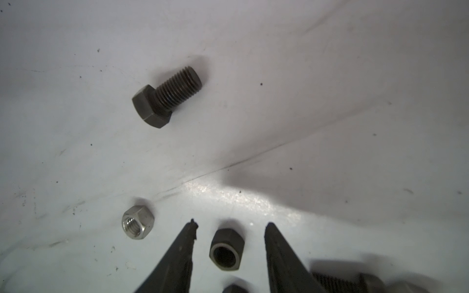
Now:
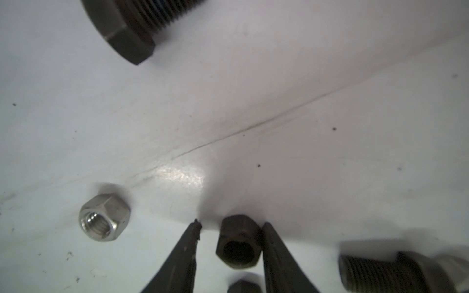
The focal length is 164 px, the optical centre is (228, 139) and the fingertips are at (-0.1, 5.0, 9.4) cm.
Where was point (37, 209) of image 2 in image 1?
[96, 212]
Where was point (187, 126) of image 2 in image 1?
[191, 162]
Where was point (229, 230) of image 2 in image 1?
[219, 238]
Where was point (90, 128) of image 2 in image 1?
[132, 160]
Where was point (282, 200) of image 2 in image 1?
[258, 219]
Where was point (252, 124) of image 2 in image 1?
[234, 162]
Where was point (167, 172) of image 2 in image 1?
[179, 193]
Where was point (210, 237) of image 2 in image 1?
[204, 242]
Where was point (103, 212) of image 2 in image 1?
[137, 218]
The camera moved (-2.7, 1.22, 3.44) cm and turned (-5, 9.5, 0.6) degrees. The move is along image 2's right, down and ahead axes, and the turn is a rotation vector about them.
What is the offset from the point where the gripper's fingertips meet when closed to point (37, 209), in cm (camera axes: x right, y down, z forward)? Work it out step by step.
In image 1: (96, 212)
Lens distortion: small
With the camera's turn undone = (96, 212) rotated by (5, -9.5, -0.6) degrees = (51, 208)
Disparity in x = 51 − 37 = 14 px
Pixels from centre = 51 − 228 = -177 px
Depth = (focal length × move right − pixels from centre × move ahead) / disparity = (164 × (-2.7) − (-177) × 3.44) / 14 = (-442.8 − (-608.88)) / 14 = 166.08 / 14 = 11.9 cm
Right of the camera ≈ -13.9 cm
Down from the camera ≈ 4.8 cm
From the fingertips = (right, down, depth) − fingertips = (-13.9, 4.8, 11.9) − (-0.1, 5.0, 9.4) = (-13.8, -0.2, 2.5) cm
Between the fingers? no
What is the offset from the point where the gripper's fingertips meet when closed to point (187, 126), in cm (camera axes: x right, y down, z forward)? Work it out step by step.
In image 1: (191, 162)
Lens distortion: small
With the camera's turn undone = (191, 162) rotated by (5, -9.5, -0.6) degrees = (162, 149)
Disparity in x = 162 − 187 = -25 px
Pixels from centre = 162 − 228 = -66 px
Depth = (focal length × move right − pixels from centre × move ahead) / disparity = (164 × (-2.7) − (-66) × 3.44) / (-25) = (-442.8 − (-227.04)) / (-25) = -215.76 / (-25) = 8.6 cm
Right of the camera = (x − centre x) × depth / focal length = (187 − 228) × 8.6 / 164 = -2.1 cm
Down from the camera = (y − centre y) × depth / focal length = (126 − 139) × 8.6 / 164 = -0.7 cm
From the fingertips = (right, down, depth) − fingertips = (-2.1, -0.7, 8.6) − (-0.1, 5.0, 9.4) = (-2.0, -5.7, -0.8) cm
Between the fingers? no
